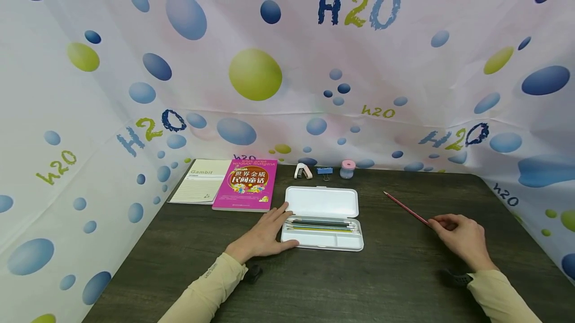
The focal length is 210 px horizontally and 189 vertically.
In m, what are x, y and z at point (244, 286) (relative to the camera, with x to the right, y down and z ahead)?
(-0.096, 0.301, 0.457)

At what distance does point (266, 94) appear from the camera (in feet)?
1.746

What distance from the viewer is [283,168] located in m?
0.762

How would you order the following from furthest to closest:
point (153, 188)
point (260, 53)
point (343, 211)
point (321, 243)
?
point (153, 188), point (343, 211), point (321, 243), point (260, 53)

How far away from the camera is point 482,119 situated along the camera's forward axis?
556 mm

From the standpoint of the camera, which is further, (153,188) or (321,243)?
(153,188)

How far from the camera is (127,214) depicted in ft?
1.833

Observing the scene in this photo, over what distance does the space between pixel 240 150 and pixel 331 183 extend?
1.089 feet

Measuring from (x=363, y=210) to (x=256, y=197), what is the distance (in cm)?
31.1

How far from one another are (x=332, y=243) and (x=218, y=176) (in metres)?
0.424

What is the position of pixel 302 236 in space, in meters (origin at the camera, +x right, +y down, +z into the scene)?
(0.036, 0.209, 0.531)

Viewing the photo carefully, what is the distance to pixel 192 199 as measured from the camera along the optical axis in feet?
2.068

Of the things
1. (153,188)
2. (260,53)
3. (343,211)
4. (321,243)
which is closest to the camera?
(260,53)

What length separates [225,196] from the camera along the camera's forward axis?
24.94 inches

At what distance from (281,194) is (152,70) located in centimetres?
49.1

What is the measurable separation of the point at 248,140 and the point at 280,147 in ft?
0.342

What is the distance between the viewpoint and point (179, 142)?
70.6 cm

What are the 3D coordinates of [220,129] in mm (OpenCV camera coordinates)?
(-207, -108, 647)

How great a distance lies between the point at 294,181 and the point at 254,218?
7.64 inches

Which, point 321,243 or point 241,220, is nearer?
point 321,243

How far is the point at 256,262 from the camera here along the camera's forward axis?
1.639 feet

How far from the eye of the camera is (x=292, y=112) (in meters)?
0.569

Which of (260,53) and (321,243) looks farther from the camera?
(321,243)
